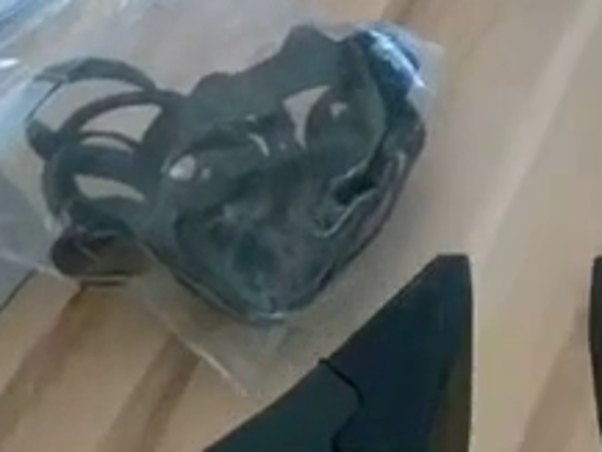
[INFO] camera distance the spot at pixel (434, 220) minus the spot at pixel (461, 275): 19.6cm
[INFO] closer to viewer the spot at pixel (120, 45) vs the spot at pixel (165, 253): the spot at pixel (165, 253)
[INFO] distance from the spot at pixel (165, 253) to the spot at pixel (217, 253): 1.5cm
